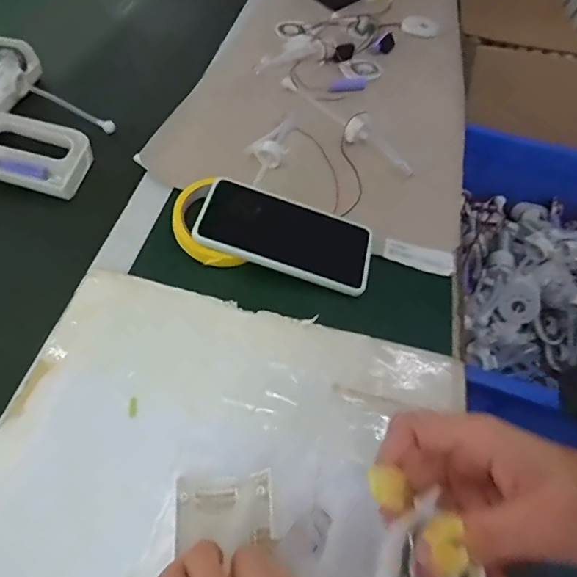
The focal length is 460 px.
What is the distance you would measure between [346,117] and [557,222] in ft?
1.17

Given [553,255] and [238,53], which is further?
[238,53]

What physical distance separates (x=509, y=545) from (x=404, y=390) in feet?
0.59

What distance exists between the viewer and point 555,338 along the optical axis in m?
0.58

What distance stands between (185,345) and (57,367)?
97 mm

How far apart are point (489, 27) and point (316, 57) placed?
543mm

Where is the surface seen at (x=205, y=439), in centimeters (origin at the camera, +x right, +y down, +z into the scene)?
(-6.2, 11.0, 35.6)

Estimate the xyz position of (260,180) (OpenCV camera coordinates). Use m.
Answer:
(-0.033, -0.131, 0.534)

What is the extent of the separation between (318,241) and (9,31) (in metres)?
0.59

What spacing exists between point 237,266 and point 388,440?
0.758 ft

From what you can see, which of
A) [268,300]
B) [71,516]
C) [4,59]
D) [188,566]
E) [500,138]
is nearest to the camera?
[188,566]

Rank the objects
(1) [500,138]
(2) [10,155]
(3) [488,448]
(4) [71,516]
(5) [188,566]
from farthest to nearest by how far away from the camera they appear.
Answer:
(1) [500,138] > (2) [10,155] > (4) [71,516] > (5) [188,566] > (3) [488,448]

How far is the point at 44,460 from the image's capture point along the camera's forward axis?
0.33 m

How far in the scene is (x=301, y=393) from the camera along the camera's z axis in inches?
14.88

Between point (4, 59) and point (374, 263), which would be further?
point (4, 59)

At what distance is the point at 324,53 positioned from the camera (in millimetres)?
618

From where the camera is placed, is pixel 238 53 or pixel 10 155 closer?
pixel 10 155

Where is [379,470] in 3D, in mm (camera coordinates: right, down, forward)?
(43, 85, 229)

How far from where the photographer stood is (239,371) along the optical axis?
14.87 inches

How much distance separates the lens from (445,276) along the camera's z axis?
0.45m

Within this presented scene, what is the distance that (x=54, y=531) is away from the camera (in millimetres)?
312

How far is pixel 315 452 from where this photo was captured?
1.175ft

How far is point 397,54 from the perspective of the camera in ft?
2.14
